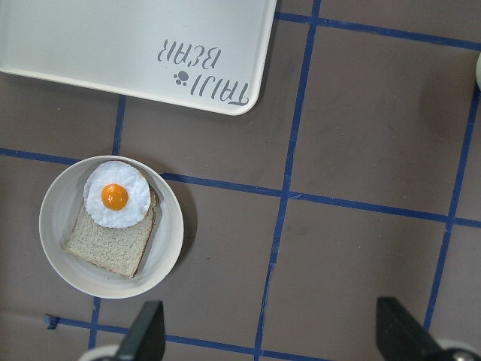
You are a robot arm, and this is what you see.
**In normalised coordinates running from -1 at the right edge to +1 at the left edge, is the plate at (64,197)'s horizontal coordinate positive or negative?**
Positive.

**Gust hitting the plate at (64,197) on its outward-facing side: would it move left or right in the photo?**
Right.

